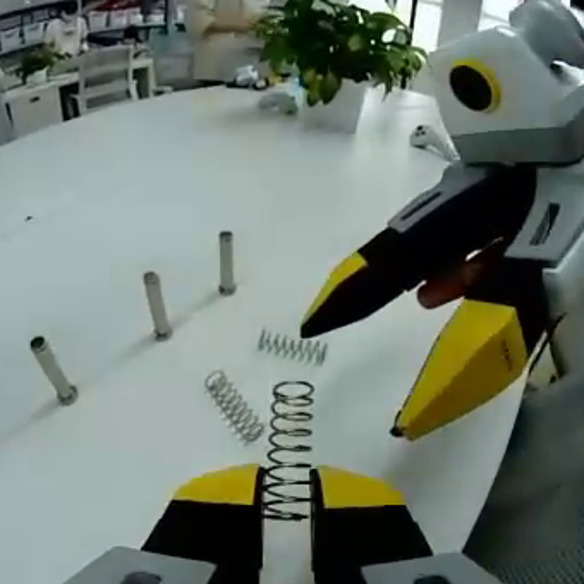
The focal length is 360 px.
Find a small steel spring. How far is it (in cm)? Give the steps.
Location: (285, 346)
Edges: (258, 340), (325, 354)
Size in pixels = sqrt((325 - 258)^2 + (354 - 340)^2) = 68 px
True size: about 5.3 cm
Distance from the camera = focal length * true size / size in pixels = 360 * 5.3 / 68 = 28.1 cm
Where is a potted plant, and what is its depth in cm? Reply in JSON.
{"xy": [342, 48], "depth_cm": 60.8}
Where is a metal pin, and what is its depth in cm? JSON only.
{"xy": [67, 392], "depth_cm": 21.3}
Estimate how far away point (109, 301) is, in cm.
29.9
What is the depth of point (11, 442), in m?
0.185
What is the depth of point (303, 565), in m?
0.160
